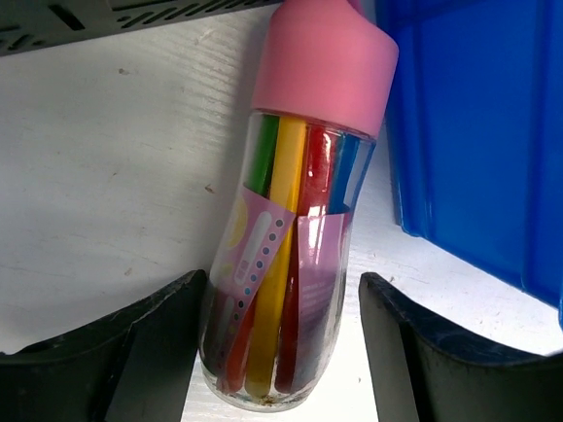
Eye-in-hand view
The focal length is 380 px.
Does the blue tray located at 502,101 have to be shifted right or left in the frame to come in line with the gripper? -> left
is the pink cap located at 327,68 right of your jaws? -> yes
